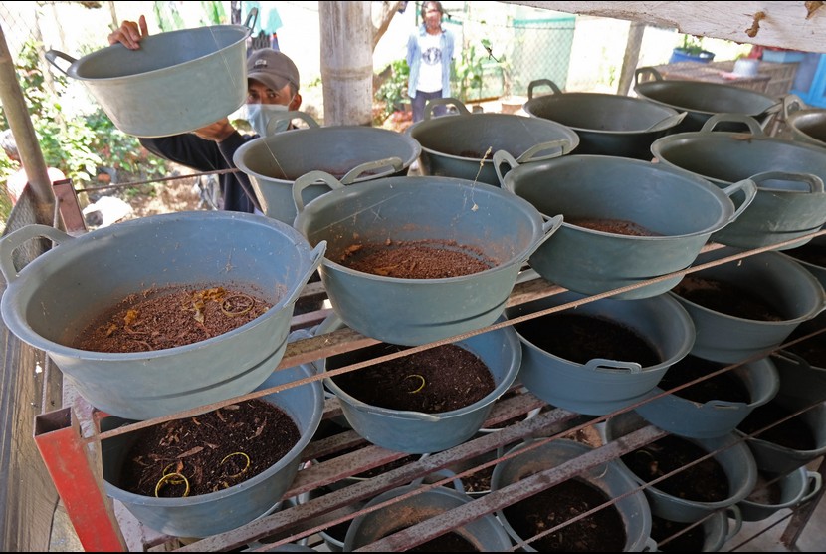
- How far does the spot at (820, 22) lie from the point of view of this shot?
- Approximately 1.3 meters.
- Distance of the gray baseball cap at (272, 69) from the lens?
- Approximately 2.4 meters.
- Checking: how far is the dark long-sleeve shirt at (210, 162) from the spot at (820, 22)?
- Approximately 1.9 meters.
